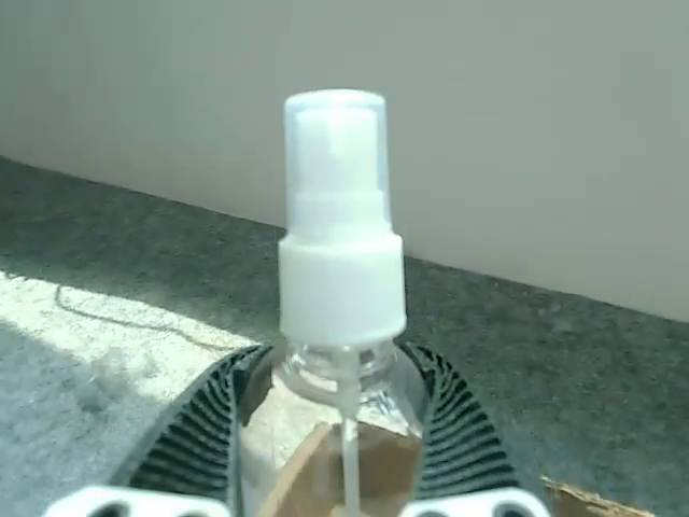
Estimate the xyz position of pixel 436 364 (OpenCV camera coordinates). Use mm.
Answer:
(17, 23, 106)

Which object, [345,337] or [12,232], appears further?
[12,232]

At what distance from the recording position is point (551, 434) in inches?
8.24

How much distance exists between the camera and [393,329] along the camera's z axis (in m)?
0.10

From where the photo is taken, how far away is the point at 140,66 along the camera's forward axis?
348mm

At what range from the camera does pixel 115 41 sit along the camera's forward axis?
34.6 cm

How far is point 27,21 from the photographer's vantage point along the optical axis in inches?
14.69

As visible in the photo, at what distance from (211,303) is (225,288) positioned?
1.5cm

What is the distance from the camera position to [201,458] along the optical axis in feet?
0.27

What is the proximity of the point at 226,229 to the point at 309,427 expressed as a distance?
28.2 cm

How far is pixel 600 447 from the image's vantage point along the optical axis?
204 mm

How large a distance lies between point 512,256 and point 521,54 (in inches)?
4.51

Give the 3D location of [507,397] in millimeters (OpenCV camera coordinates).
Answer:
(70, 65, 226)

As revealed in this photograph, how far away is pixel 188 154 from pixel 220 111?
0.170 ft

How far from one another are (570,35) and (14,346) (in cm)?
32.2

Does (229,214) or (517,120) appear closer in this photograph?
(517,120)

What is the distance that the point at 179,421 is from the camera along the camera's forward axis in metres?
0.09

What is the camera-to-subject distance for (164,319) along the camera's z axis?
27.6cm

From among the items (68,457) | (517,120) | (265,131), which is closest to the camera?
(68,457)

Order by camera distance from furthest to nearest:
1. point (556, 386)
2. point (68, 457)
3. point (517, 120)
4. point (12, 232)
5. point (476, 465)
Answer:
point (12, 232), point (517, 120), point (556, 386), point (68, 457), point (476, 465)

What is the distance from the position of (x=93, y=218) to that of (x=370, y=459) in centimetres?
35.5

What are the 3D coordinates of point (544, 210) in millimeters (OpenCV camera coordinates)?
(105, -27, 272)

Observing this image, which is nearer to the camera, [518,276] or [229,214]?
[518,276]
